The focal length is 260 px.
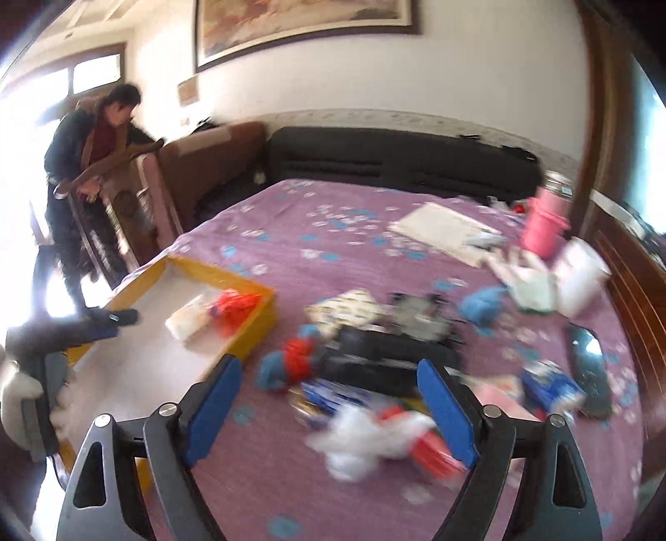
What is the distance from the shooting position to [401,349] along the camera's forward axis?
19.9 centimetres

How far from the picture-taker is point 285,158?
5.075 ft

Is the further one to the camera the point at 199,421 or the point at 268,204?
the point at 268,204

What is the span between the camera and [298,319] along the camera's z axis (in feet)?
1.026

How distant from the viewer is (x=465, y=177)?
120.3cm

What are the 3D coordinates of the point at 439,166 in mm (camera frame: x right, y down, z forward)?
(628, -685, 1241)

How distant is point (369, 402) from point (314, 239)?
0.324 m

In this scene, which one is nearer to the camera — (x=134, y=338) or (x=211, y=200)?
(x=134, y=338)

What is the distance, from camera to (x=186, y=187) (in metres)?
1.195

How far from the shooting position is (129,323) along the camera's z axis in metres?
0.217

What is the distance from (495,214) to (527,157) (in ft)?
3.645

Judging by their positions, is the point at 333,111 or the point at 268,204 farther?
the point at 333,111

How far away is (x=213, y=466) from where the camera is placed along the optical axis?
170 mm

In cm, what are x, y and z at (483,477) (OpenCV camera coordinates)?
(3.9, 4.8, 4.2)

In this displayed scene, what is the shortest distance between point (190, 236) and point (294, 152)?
129.1cm

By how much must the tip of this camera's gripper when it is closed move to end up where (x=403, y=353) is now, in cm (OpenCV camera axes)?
(5.9, 1.7, 6.7)

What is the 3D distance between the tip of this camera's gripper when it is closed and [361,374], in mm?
75

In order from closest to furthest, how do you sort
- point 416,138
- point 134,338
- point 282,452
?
point 282,452 → point 134,338 → point 416,138

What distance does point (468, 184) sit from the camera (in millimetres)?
1206

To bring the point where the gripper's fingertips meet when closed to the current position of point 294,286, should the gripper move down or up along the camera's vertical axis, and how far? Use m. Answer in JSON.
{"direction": "up", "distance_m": 0.037}

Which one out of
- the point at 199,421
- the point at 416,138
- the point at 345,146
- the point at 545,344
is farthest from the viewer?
the point at 345,146

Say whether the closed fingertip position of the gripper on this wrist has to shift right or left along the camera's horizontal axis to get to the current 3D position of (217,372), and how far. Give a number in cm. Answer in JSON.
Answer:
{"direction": "left", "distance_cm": 4.8}

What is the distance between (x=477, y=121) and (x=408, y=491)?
5.862 ft

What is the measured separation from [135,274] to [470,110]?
5.937 ft

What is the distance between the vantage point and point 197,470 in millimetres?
165

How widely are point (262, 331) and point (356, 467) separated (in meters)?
0.177

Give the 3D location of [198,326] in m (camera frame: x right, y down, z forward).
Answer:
(-0.158, 0.048, 0.280)
